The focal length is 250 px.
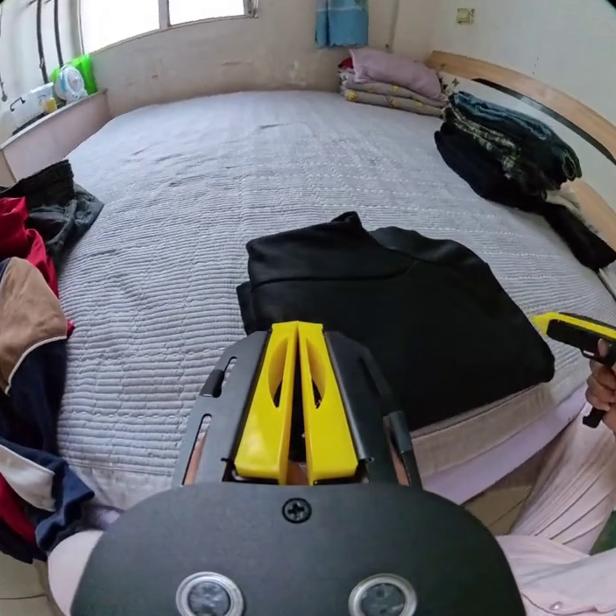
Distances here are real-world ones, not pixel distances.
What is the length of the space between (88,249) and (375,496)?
0.586 metres

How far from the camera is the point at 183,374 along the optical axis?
0.255 metres

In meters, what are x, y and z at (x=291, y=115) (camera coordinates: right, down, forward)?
(-0.076, -0.931, 0.982)

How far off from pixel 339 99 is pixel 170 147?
1.312 meters

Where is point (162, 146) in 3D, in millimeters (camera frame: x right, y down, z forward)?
(-540, -611, 714)

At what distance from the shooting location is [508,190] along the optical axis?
1.990 feet

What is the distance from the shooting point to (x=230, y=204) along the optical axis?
1.537 ft

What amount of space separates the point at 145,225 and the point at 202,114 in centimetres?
109.1

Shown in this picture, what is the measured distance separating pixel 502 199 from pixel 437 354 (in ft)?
2.450

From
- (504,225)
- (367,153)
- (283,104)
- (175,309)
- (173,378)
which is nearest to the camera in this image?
(173,378)

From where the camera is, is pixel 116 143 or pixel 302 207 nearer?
pixel 302 207

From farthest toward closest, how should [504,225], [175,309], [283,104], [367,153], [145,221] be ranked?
[283,104], [367,153], [504,225], [145,221], [175,309]

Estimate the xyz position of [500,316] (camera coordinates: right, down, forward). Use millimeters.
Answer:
(303, 11, 318)

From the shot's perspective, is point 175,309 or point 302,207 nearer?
point 175,309

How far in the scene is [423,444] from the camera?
239mm

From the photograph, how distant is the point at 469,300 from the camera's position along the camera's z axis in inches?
12.88

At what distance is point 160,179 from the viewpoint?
21.43 inches

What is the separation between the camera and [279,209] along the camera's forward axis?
18.28 inches

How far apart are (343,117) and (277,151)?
636 millimetres

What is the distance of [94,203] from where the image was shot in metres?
0.445

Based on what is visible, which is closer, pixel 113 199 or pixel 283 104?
pixel 113 199

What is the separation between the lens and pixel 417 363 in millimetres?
264

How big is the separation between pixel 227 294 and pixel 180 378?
5.02 inches
